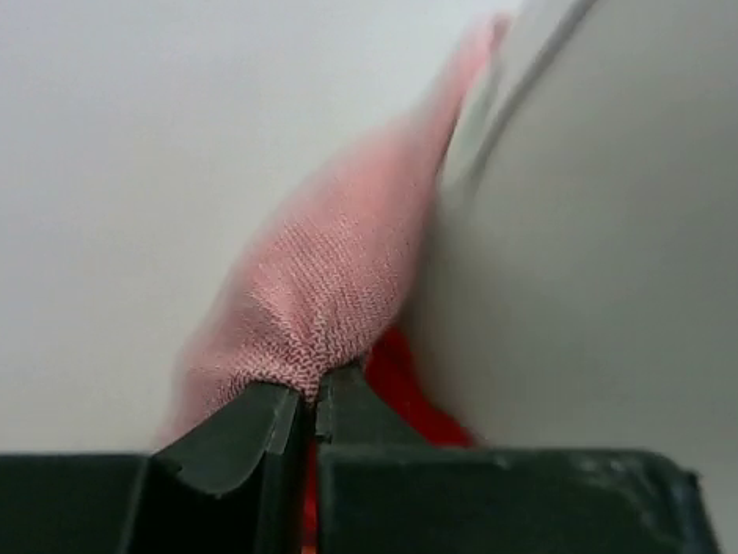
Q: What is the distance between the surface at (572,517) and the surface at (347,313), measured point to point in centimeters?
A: Roughly 9.7 cm in a straight line.
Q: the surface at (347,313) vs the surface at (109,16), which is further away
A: The surface at (109,16) lies farther out.
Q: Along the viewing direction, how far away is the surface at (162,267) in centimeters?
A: That's 58.3 cm.
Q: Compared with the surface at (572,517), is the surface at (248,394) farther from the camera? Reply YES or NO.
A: YES
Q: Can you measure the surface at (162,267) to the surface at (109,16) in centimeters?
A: Best guess: 23.8 cm.
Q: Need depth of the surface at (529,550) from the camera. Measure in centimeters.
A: 3.1 cm.
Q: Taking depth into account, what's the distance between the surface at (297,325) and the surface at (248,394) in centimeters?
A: Close to 2.2 cm.
